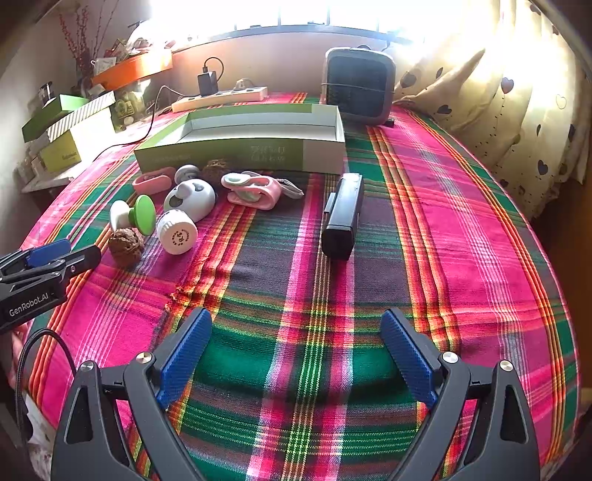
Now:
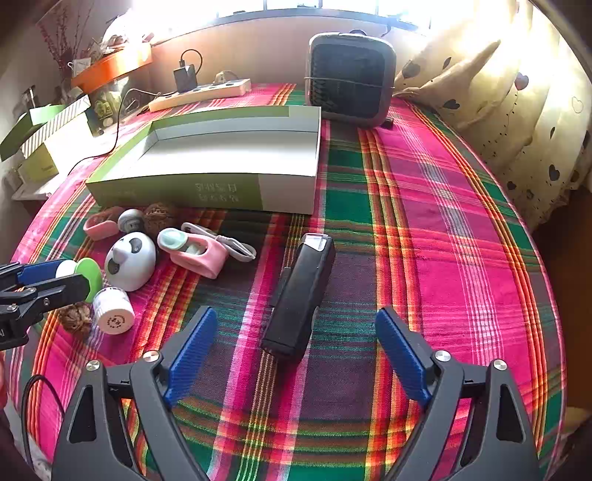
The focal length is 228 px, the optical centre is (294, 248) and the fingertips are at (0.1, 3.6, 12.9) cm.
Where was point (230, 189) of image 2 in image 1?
[279, 151]
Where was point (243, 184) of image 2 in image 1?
[289, 147]
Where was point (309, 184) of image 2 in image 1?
[340, 149]
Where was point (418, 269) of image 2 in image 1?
[423, 210]
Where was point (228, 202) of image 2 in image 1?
[276, 162]
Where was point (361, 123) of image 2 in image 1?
[368, 122]
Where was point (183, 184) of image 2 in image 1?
[238, 148]
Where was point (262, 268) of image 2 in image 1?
[308, 203]
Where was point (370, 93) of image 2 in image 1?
[376, 96]
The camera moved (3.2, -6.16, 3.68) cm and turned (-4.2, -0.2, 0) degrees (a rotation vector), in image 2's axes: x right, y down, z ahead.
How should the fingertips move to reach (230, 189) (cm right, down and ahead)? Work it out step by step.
Match in image 1: (279, 151)
Lens distortion: too large to triangulate
Depth by eye ≈ 15.5 cm
Right of the camera ≈ -4.5 cm
Down from the camera ≈ -4.2 cm
Offset = (right, down, depth) - fingertips = (-4.5, -4.2, 15.5) - (0.1, 3.6, 12.9) = (-4.6, -7.8, 2.6) cm
Between the fingers? no
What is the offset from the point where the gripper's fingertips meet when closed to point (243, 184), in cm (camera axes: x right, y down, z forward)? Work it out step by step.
Match in image 1: (289, 147)
Lens distortion: too large to triangulate
Depth by eye ≈ 15.0 cm
Right of the camera ≈ -3.5 cm
Down from the camera ≈ -4.4 cm
Offset = (right, down, depth) - fingertips = (-3.5, -4.4, 15.0) - (0.1, 3.6, 12.9) = (-3.6, -8.0, 2.1) cm
Between the fingers? no
